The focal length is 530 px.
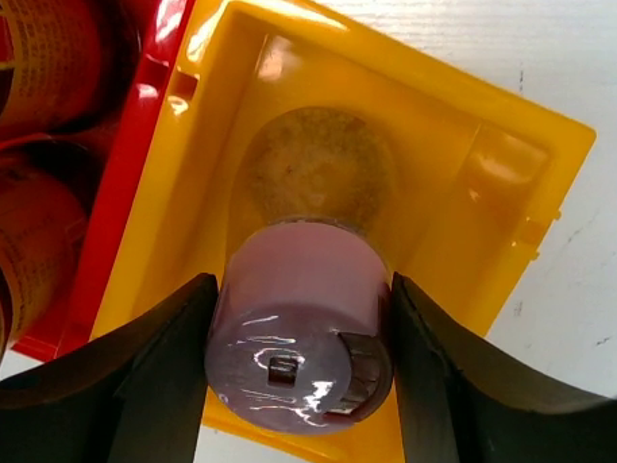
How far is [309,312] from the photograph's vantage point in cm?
12.3

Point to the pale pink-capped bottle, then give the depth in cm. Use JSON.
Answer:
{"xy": [300, 327], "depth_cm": 12.4}

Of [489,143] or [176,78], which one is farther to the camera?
[489,143]

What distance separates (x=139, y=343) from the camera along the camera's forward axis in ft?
0.31

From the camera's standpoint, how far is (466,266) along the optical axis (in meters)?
0.18

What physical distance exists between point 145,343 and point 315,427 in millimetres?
63

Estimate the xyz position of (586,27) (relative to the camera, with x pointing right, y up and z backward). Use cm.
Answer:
(11.3, 8.3, -20.9)

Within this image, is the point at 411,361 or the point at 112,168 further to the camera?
the point at 112,168

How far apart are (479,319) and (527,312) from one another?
0.306 ft

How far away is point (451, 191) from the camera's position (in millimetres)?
227

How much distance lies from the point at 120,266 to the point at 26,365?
0.480 feet

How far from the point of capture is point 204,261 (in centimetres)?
24.6

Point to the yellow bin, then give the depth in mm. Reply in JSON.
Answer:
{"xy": [490, 185], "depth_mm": 187}

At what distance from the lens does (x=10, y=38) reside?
126mm

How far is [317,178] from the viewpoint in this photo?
217 millimetres

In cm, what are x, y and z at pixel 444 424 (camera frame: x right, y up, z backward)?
(2.2, -3.1, -8.4)

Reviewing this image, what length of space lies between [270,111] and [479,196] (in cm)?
9.2

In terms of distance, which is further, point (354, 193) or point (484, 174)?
point (354, 193)

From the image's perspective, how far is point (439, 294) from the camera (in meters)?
0.20
